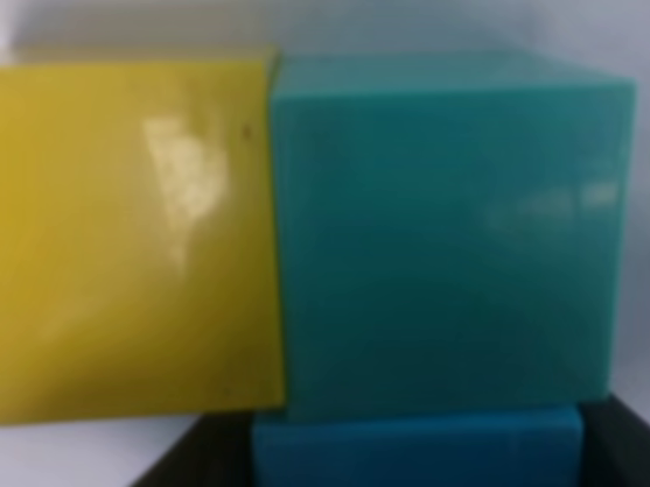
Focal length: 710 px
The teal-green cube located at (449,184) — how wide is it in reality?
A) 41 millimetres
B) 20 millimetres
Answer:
A
